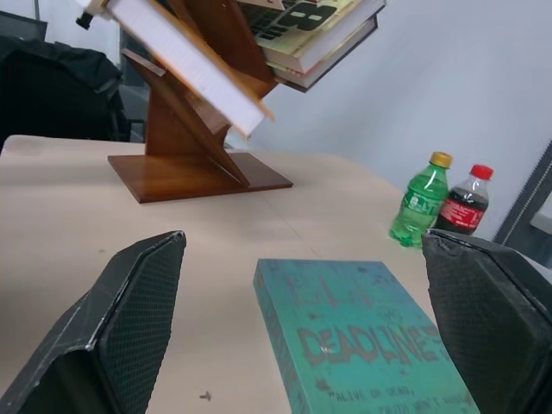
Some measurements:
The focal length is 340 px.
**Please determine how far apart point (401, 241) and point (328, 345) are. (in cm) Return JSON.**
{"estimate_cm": 31.0}

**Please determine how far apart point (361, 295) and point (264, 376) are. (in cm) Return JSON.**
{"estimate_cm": 13.3}

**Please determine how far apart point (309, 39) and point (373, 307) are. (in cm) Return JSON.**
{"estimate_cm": 34.0}

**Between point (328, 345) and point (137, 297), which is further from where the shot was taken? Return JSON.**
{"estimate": "point (328, 345)"}

